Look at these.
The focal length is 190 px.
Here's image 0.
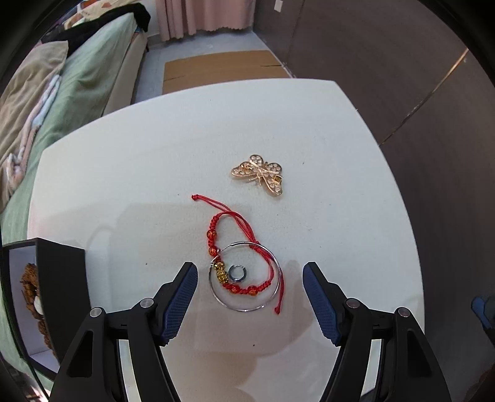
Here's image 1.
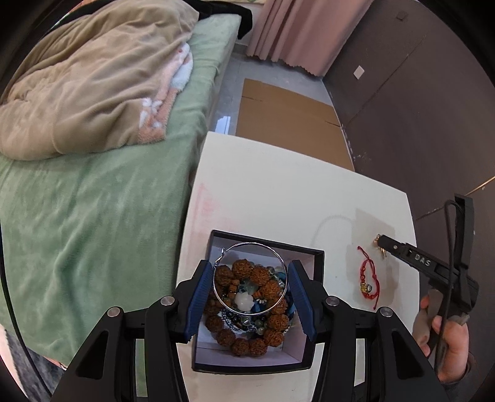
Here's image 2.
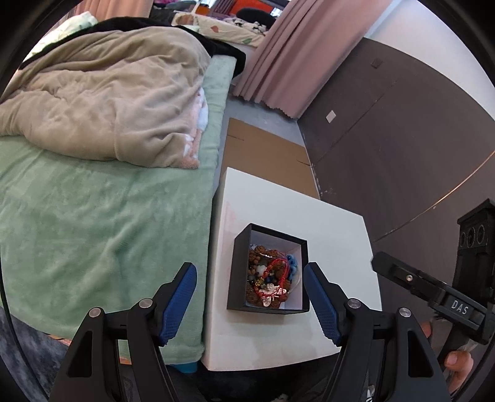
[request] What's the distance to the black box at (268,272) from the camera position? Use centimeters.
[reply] Around 27 centimetres
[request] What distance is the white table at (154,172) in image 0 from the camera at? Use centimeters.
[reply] Around 14 centimetres
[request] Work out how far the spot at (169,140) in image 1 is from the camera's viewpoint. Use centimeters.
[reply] Around 23 centimetres
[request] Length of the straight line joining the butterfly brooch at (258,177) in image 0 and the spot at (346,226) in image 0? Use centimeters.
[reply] Around 8 centimetres
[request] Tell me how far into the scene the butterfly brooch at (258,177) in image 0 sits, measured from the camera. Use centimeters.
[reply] Around 15 centimetres
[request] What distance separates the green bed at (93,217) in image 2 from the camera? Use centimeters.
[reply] Around 22 centimetres
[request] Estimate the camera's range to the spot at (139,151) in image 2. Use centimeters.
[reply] Around 26 centimetres
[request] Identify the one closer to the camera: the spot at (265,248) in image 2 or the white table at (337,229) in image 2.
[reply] The spot at (265,248) in image 2
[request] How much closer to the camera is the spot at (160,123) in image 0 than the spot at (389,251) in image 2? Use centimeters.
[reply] 53 centimetres
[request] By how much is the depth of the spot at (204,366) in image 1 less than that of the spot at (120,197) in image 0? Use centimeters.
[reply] 3 centimetres
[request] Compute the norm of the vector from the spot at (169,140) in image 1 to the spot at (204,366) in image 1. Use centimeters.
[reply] Around 26 centimetres
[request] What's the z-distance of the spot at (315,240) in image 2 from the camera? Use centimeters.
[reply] Around 39 centimetres
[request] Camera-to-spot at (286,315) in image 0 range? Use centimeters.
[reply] Around 12 centimetres
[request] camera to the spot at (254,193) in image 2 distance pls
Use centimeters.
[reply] Around 38 centimetres
